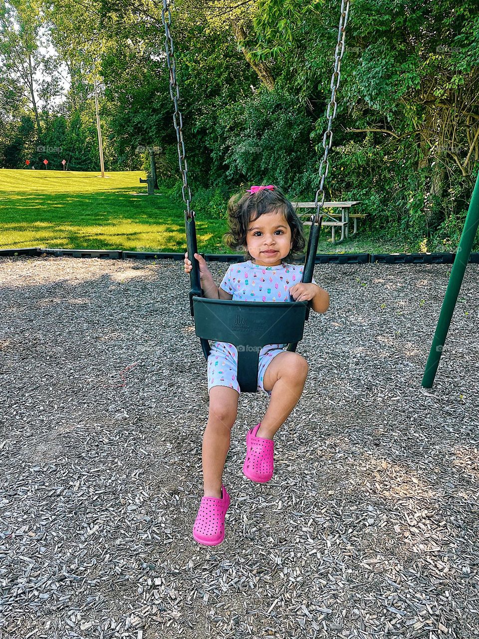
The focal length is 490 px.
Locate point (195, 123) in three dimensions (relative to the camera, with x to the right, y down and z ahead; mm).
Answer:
(-962, -4279, 10781)

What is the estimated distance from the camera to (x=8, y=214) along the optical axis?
1012cm

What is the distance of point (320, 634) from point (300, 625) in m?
0.06

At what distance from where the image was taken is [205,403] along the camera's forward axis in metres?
2.72

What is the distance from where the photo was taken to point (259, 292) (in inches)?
80.5

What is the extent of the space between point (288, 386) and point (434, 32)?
6.20 meters

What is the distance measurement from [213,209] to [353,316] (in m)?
6.72

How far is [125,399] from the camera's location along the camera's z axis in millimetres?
2740

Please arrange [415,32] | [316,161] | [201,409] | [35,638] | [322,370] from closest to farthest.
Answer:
[35,638] → [201,409] → [322,370] → [415,32] → [316,161]

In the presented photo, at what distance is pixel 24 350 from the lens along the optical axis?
11.4ft

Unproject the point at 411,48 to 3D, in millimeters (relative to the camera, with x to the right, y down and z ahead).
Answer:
(2154, -3399, 6199)

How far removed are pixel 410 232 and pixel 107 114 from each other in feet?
31.9

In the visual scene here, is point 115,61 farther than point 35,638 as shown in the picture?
Yes

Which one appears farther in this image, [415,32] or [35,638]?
[415,32]

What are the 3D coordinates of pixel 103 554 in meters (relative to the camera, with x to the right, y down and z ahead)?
(-0.45, 0.78, 1.64)

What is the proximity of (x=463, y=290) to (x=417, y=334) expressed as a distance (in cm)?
142

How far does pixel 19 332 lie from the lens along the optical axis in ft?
12.7

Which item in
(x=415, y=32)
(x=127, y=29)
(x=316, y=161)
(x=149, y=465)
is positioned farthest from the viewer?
(x=127, y=29)

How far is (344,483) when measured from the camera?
200cm

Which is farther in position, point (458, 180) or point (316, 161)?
point (316, 161)

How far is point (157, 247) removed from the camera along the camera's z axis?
7035 mm

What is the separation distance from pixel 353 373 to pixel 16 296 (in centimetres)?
342

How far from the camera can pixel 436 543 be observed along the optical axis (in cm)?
168
